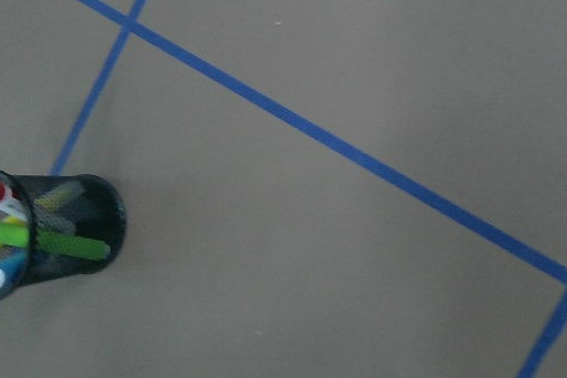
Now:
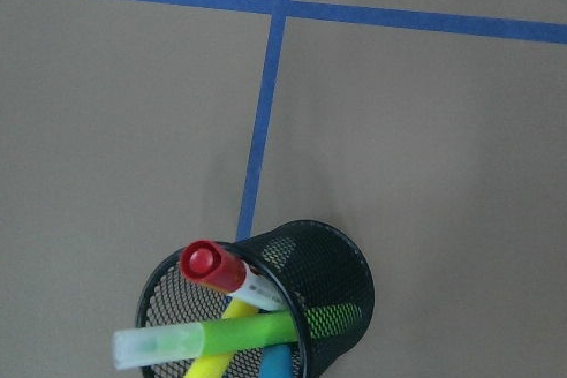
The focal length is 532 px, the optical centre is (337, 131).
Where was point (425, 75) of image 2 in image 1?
[201, 108]
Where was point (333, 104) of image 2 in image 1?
[140, 105]
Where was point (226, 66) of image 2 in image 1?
[81, 51]
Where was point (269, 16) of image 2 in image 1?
[119, 26]
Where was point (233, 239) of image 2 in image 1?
[42, 174]
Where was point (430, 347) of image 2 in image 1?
[145, 286]
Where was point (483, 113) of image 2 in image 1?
[225, 146]
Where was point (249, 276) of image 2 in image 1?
[7, 197]
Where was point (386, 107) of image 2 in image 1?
[171, 120]
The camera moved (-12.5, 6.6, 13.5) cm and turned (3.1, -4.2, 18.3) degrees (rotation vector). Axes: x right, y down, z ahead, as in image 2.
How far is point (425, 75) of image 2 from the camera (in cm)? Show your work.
Match in image 1: (201, 108)
Lens distortion: small
Corrected for the turn = (201, 108) rotated by (-3.1, 4.2, -18.3) degrees = (245, 174)
Disparity in x = 245 - 425 = -180 px
Pixels from centre = 245 - 337 = -92 px
Depth = (focal length × move right - pixels from centre × move ahead) / disparity = (532 × (-12.5) - (-92) × 13.5) / (-180) = (-6650 - (-1242)) / (-180) = -5408 / (-180) = 30.0 cm
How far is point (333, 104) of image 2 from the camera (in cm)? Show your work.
Match in image 1: (140, 105)
Lens distortion: small
Corrected for the turn = (140, 105) rotated by (-3.1, 4.2, -18.3) degrees = (189, 189)
Disparity in x = 189 - 333 = -144 px
Pixels from centre = 189 - 337 = -148 px
Depth = (focal length × move right - pixels from centre × move ahead) / disparity = (532 × (-12.5) - (-148) × 13.5) / (-144) = (-6650 - (-1998)) / (-144) = -4652 / (-144) = 32.3 cm
